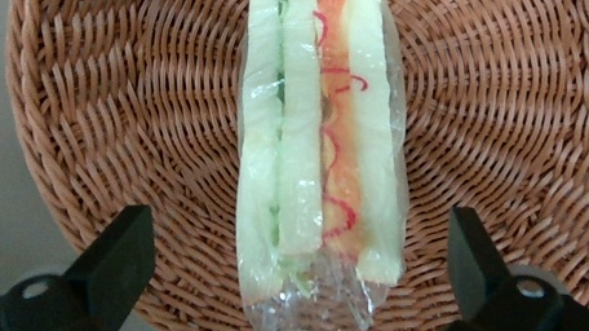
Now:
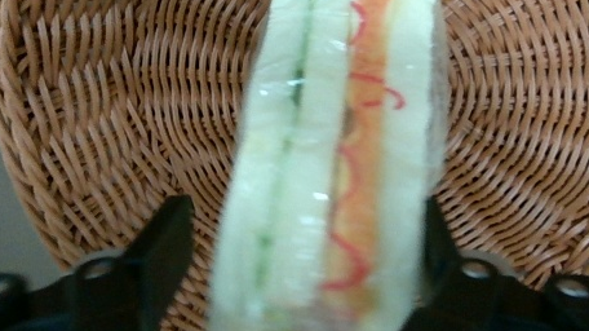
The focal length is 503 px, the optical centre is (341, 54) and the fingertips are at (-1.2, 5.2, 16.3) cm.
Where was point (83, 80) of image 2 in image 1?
[97, 113]
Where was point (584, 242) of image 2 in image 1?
[551, 191]
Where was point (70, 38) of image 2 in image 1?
[81, 78]
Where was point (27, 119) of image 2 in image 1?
[55, 152]
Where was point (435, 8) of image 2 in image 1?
[382, 5]
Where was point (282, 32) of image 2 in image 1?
[261, 45]
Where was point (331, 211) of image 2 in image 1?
[322, 177]
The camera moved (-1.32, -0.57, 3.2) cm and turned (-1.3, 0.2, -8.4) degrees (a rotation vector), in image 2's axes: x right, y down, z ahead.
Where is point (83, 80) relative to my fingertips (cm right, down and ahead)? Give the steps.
Match in image 1: (97, 113)
Lens distortion: small
Corrected for the turn = (97, 113) rotated by (1.3, -0.2, 8.4) degrees = (90, 65)
Shift in y = 65 - 80 = -15 px
Pixels from centre = 65 - 54 = 11 px
Depth = (focal length * move down - pixels from centre * move ahead) / shift = (503 * (-0.57) - 11 * 3.2) / (-15) = (-286.71 - 35.2) / (-15) = -321.91 / (-15) = 21.5 cm
Right of the camera ≈ -11.2 cm
Down from the camera ≈ 1.1 cm
From the fingertips = (right, down, depth) - fingertips = (-11.2, 1.1, 21.5) - (-1.2, 5.2, 16.3) = (-10.0, -4.1, 5.2) cm
Between the fingers? no
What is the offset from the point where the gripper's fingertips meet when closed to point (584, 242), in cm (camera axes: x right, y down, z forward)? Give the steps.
Match in image 1: (551, 191)
Lens distortion: small
Corrected for the turn = (551, 191) rotated by (1.3, -0.2, 8.4) degrees = (526, 207)
Shift in x = 526 - 584 = -58 px
Pixels from centre = 526 - 341 = 185 px
Depth = (focal length * move right - pixels from centre * move ahead) / shift = (503 * (-1.32) - 185 * 3.2) / (-58) = (-663.96 - 592) / (-58) = -1255.96 / (-58) = 21.7 cm
Right of the camera = (x - centre x) * depth / focal length = (584 - 341) * 21.7 / 503 = 10.5 cm
Down from the camera = (y - centre y) * depth / focal length = (242 - 54) * 21.7 / 503 = 8.1 cm
From the fingertips = (right, down, depth) - fingertips = (10.5, 8.1, 21.7) - (-1.2, 5.2, 16.3) = (11.7, 2.9, 5.4) cm
Between the fingers? no
